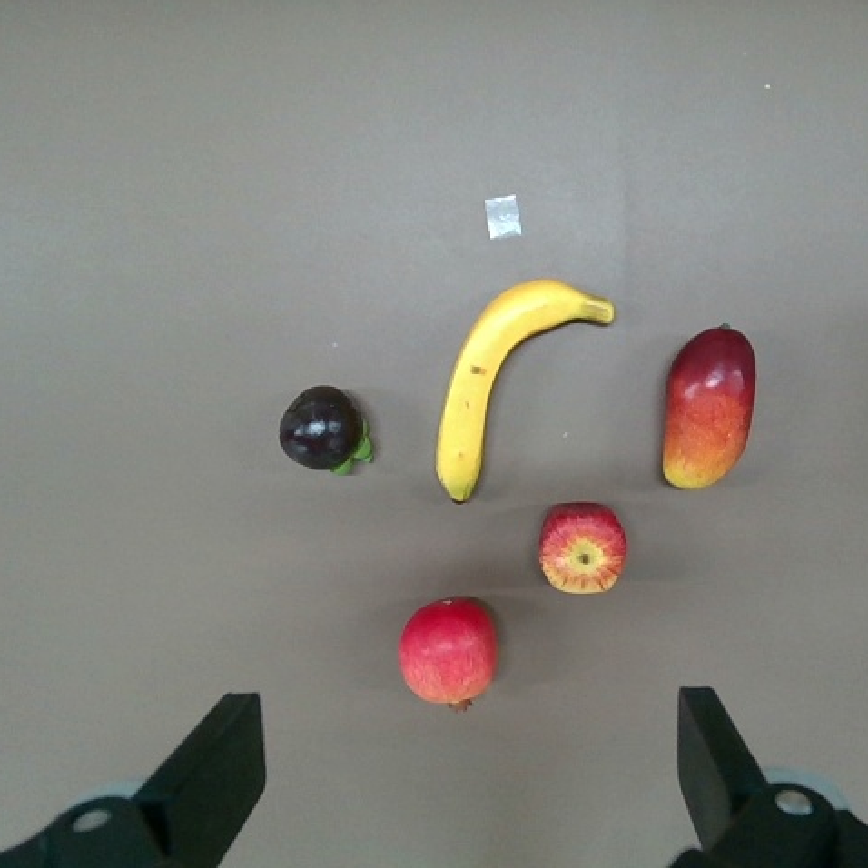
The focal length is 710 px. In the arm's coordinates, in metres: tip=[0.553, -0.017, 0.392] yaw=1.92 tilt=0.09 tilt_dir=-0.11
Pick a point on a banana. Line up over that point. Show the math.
Banana: pixel (536, 305)
Where the gripper would land: (526, 434)
Gap right in the picture ≈ 0.011 m
Gap up in the picture ≈ 0.099 m
Picture right, in the arm's axes = (cos(yaw), sin(yaw)) = (cos(1.92), sin(1.92)) = (-0.342, 0.940)
Picture up, in the arm's axes = (-sin(yaw), cos(yaw)) = (-0.940, -0.342)
Move = gap right × picture right + gap up × picture up = 0.011 × (-0.342, 0.940) + 0.099 × (-0.940, -0.342) = (-0.097, -0.024) m
Goal = tip + move = (0.553, -0.017) + (-0.097, -0.024) = (0.456, -0.041) m
Length of the move = √((-0.097)² + (-0.024)²) = 0.100 m
Lined up before the move (within 0.02 m)? 0.100 ≥ 0.02, so no
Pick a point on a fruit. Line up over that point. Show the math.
Fruit: pixel (583, 540)
Where the gripper would land: (526, 434)
Gap right in the picture ≈ 0.042 m
Gap up in the picture ≈ -0.069 m
Picture right, in the arm's axes = (cos(yaw), sin(yaw)) = (cos(1.92), sin(1.92)) = (-0.342, 0.940)
Picture up, in the arm's axes = (-sin(yaw), cos(yaw)) = (-0.940, -0.342)
Move = gap right × picture right + gap up × picture up = 0.042 × (-0.342, 0.940) + (-0.069) × (-0.940, -0.342) = (0.050, 0.063) m
Goal = tip + move = (0.553, -0.017) + (0.050, 0.063) = (0.603, 0.046) m
Length of the move = √(0.050² + 0.063²) = 0.080 m
Lined up before the move (within 0.02 m)? 0.080 ≥ 0.02, so no
